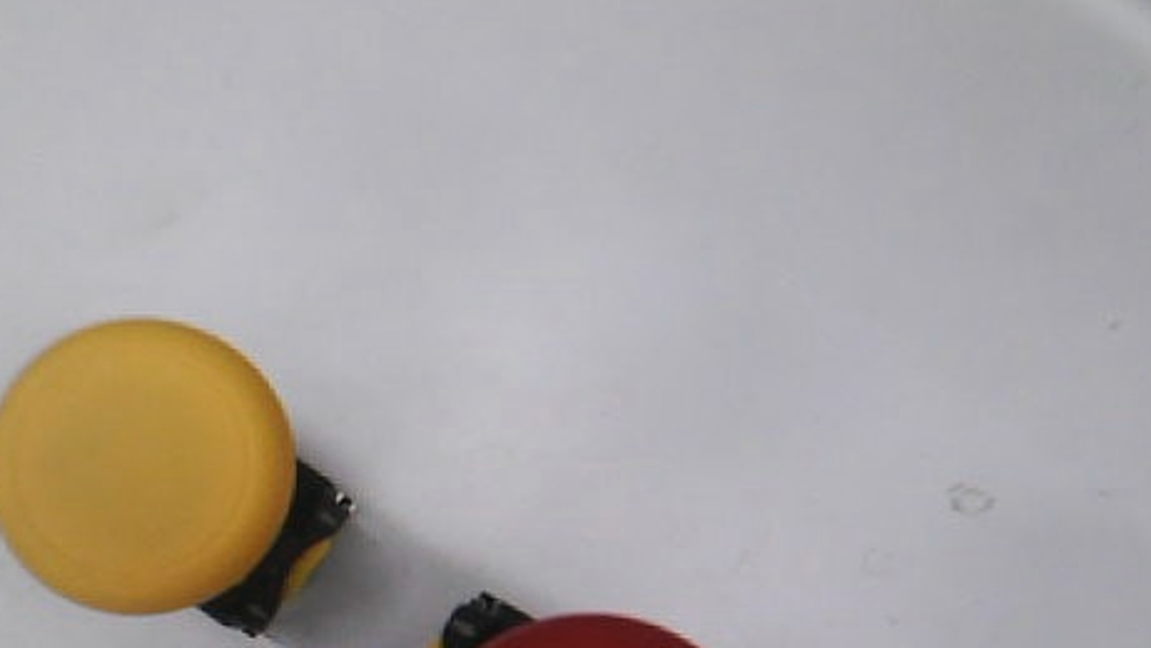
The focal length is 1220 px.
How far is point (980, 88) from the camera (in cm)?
26.2
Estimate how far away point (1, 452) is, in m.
0.157
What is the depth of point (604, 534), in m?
0.241
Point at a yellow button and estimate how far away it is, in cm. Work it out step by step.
Position in the image: (140, 442)
Edge pixels: (142, 320), (142, 611)
Size in the image = 611 - 320 = 291 px
True size ≈ 3.8 cm
Depth = focal length * true size / size in the image = 1220 * 3.8 / 291 = 15.9 cm
